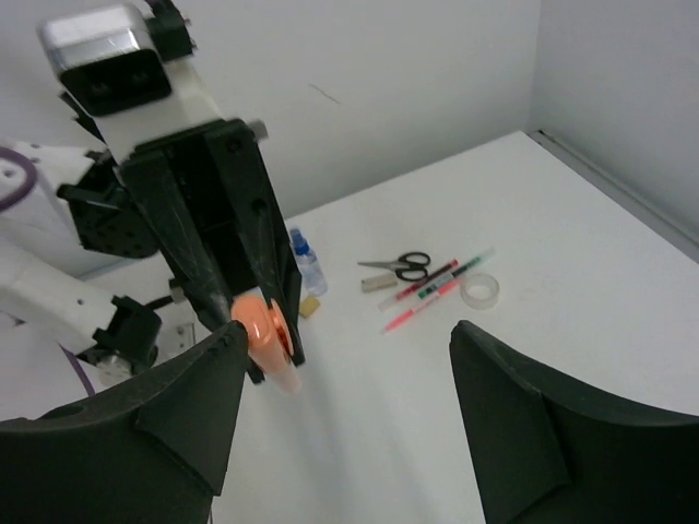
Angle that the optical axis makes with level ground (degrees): 46
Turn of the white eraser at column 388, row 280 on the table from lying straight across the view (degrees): 7
